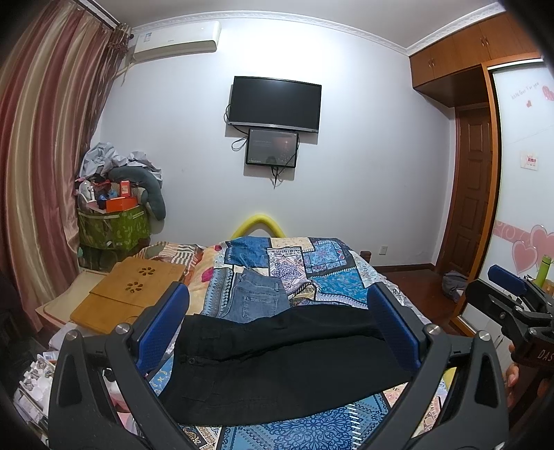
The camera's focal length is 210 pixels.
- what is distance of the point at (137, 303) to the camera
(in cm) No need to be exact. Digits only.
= 58
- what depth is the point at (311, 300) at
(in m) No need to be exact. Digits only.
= 0.63
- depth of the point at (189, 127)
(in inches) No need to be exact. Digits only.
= 61
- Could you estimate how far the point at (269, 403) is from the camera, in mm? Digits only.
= 256
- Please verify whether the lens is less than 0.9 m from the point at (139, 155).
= no
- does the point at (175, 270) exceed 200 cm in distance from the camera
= no
